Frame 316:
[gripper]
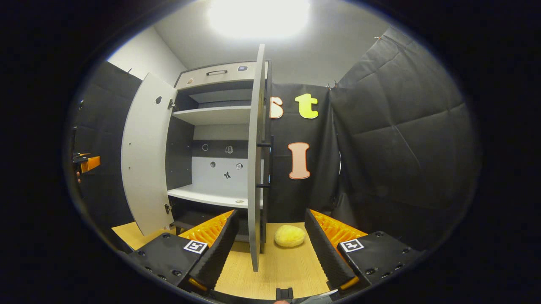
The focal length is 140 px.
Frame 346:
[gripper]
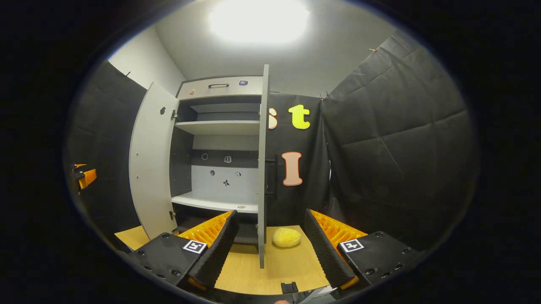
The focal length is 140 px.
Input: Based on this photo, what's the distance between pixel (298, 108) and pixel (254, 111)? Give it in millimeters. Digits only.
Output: 501
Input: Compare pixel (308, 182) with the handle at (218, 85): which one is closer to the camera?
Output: handle at (218, 85)
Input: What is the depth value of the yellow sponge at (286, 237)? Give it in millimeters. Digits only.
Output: 571
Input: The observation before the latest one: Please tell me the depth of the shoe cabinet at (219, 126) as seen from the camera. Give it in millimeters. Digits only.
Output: 740
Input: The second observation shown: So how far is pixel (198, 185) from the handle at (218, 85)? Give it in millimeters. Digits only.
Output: 664
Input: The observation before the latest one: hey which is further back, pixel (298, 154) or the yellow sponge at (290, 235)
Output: pixel (298, 154)
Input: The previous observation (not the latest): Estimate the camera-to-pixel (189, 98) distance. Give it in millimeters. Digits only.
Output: 607
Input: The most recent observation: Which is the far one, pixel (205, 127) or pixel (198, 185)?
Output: pixel (198, 185)
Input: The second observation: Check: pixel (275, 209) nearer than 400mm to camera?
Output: nope
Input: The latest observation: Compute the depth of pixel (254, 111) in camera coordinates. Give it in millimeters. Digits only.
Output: 792
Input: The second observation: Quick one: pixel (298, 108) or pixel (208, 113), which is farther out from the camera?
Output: pixel (298, 108)
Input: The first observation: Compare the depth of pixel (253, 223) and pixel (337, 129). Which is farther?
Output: pixel (337, 129)
